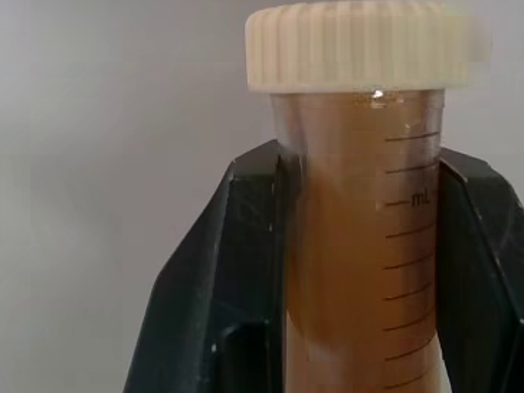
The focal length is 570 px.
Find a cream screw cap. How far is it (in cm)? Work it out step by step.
Pixel: (327, 45)
Endpoints: (366, 0), (368, 89)
Size in the image = √((368 - 366)² + (89 - 0)²) = 89 px
True size ≈ 1.3 cm
Distance = focal length × true size / size in the image = 570 × 1.3 / 89 = 8.3 cm
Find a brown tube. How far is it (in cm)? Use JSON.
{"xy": [359, 148], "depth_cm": 8.1}
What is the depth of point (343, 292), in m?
0.084
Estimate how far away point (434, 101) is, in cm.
8.4
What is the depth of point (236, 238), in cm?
7.2
